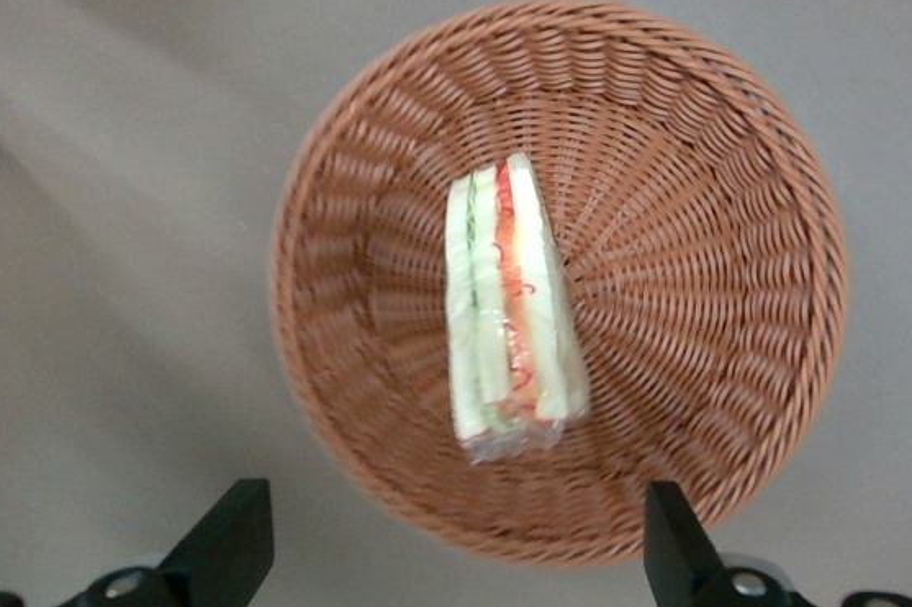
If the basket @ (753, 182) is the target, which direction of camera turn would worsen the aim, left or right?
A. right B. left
B. left
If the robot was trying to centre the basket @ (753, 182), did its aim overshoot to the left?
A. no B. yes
B. yes
